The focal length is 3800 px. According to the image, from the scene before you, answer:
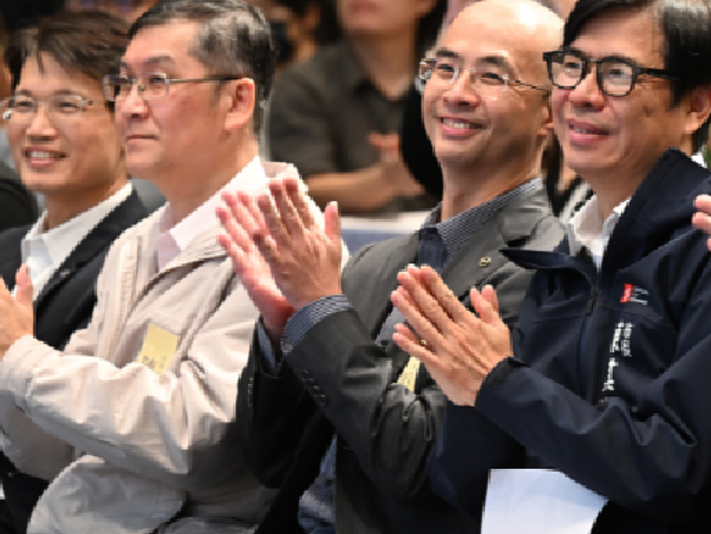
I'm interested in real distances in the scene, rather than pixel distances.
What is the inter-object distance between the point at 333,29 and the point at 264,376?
7390 millimetres

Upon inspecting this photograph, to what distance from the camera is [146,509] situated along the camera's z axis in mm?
6182

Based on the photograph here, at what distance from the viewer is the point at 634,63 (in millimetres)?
5357

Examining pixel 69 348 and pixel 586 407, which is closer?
pixel 586 407

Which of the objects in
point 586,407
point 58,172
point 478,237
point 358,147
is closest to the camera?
point 586,407

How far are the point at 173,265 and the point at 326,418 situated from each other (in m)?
0.55

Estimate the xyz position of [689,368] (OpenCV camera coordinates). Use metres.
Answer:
(0.43, 0.13, 4.86)

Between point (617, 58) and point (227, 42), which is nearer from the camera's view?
point (617, 58)

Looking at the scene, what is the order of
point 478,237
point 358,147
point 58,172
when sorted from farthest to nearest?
point 358,147 > point 58,172 > point 478,237

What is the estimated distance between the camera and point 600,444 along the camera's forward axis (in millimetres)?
4832

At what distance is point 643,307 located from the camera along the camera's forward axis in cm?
507

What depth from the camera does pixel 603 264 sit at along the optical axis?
205 inches

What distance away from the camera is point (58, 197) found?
714cm

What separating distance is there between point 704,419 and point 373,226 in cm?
372

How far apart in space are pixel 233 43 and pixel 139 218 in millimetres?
629

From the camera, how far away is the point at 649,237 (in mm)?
5179

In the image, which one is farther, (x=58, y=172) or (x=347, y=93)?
(x=347, y=93)

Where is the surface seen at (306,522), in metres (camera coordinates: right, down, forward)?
(-0.08, 0.41, 6.11)

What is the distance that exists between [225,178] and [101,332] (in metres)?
0.37

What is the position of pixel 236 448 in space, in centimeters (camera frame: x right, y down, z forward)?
(-19, 29, 605)

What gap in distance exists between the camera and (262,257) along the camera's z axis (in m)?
5.61

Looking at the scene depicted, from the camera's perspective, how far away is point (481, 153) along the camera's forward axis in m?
6.00

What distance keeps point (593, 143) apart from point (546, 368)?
340 mm
